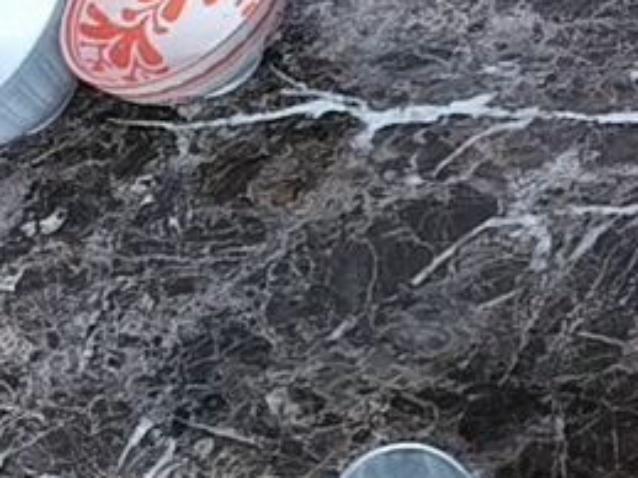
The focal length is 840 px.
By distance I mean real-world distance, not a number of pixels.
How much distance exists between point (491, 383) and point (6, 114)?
25.8 cm

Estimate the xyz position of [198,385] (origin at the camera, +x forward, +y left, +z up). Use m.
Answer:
(0.342, 0.050, -0.060)

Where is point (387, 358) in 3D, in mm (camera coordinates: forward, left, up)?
(318, -26, -45)

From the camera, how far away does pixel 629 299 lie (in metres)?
0.29

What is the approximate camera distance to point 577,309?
299mm

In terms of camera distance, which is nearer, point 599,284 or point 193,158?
point 599,284

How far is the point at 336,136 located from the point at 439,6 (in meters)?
0.08

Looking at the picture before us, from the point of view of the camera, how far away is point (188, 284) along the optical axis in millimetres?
365

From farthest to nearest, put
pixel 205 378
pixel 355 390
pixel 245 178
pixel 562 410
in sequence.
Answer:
pixel 245 178 → pixel 205 378 → pixel 355 390 → pixel 562 410

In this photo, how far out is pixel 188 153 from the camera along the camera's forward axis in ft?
1.30

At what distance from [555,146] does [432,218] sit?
0.06 m

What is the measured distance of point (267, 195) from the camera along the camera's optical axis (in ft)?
1.21

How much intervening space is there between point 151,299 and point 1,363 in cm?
8.7

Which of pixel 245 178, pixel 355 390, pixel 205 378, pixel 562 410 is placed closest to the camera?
pixel 562 410

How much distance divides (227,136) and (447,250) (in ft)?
0.41

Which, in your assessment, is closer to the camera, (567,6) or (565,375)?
(565,375)

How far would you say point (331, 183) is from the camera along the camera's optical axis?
1.181 feet

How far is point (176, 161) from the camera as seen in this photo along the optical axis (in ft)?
1.30

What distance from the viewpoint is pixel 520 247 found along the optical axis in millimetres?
317

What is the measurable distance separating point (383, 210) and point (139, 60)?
15.0 cm

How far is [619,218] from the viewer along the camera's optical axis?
308 millimetres

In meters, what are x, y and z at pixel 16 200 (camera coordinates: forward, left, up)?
(0.427, 0.160, 0.021)

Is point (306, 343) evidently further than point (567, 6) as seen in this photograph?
No
